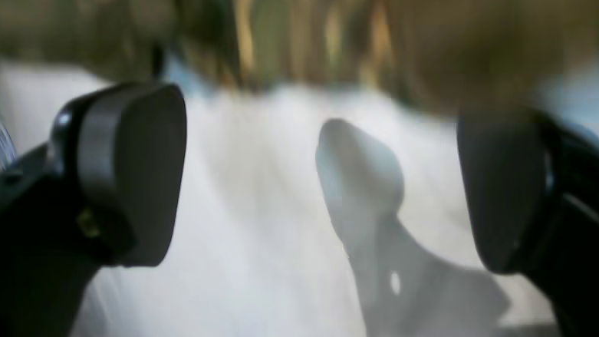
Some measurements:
I need the actual distance from point (255, 270) to point (406, 336), not the on-screen one. Report lengths in inches.
Answer: approx 3.1 inches
What is the Euclidean distance between point (243, 300) and point (202, 258) in inches?
Answer: They're about 1.4 inches apart.
camera to point (255, 270) distance pls
Report lengths in inches.
Answer: It's 7.7 inches away.
Give me the range from the camera to point (243, 300). Report lengths in inches.
Answer: Estimated at 8.2 inches.
Determine whether point (202, 258) is positioned farther from the camera than point (406, 336). (yes/no)
Answer: Yes
Quick one: point (291, 163) or point (393, 240), which is farther out from the camera?
Answer: Probably point (291, 163).
